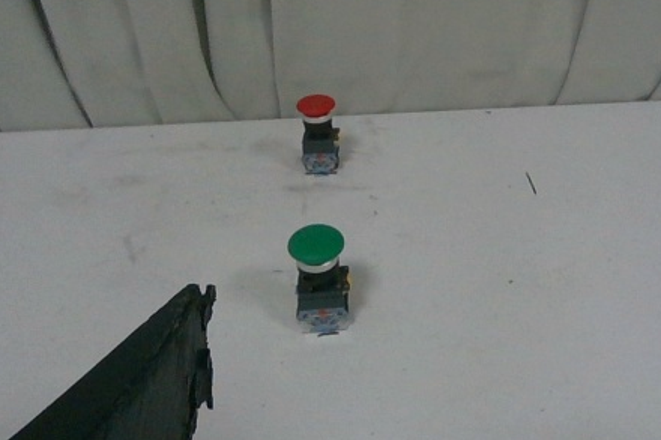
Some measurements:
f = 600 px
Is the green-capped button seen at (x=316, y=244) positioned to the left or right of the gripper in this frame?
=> left
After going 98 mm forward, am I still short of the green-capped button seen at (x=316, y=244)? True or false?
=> True.
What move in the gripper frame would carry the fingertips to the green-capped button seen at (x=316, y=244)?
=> 52 mm left; 186 mm down; 244 mm forward.
